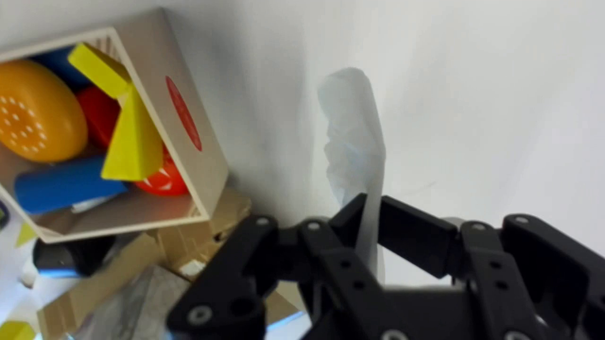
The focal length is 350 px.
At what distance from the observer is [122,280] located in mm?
297

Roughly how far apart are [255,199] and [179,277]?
87mm

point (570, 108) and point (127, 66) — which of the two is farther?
point (570, 108)

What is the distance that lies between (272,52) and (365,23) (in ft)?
0.20

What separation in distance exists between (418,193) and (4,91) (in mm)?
283

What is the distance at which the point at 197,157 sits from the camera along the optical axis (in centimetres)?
23.2

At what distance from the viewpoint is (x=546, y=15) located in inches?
8.25

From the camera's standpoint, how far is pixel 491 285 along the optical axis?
3.29 inches

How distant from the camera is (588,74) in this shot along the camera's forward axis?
0.23 meters

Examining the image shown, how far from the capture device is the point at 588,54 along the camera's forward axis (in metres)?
0.22

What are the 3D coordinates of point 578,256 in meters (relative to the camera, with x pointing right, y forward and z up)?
(0.081, 0.103, -0.025)

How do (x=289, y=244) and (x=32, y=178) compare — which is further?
(x=32, y=178)

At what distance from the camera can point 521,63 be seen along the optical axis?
0.23 metres

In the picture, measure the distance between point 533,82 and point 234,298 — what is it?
9.51 inches

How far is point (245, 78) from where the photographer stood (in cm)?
23.9

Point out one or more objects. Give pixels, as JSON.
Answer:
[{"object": "thin white paper towel", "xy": [354, 136]}]

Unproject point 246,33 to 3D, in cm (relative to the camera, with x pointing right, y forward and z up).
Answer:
(-3.8, 22.3, 8.9)
